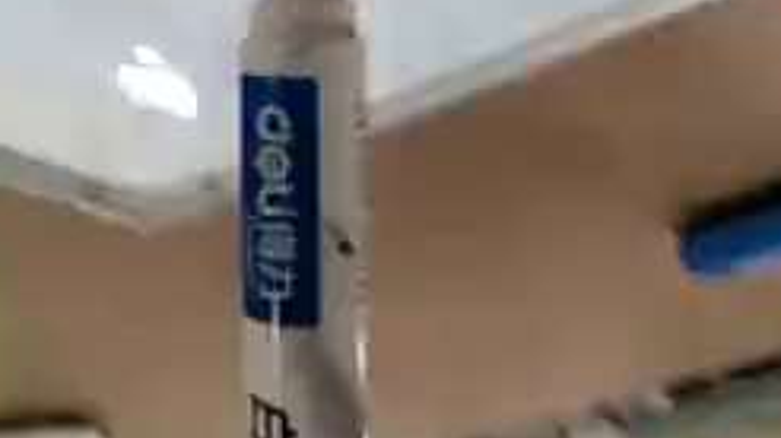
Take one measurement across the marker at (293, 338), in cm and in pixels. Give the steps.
Actual size ≈ 1.3 cm
Opposite edges: (242, 338), (363, 338)
Size in pixels = 363 - 242 = 121 px
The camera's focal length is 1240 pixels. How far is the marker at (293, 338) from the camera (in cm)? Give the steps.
Distance from the camera = focal length × actual size / size in pixels = 1240 × 1.3 / 121 = 13.3 cm
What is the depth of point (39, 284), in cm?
57.8
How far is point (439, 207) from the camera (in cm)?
60.2
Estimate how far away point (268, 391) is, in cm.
13.3
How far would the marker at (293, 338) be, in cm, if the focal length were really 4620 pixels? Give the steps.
Distance from the camera = focal length × actual size / size in pixels = 4620 × 1.3 / 121 = 49.6 cm
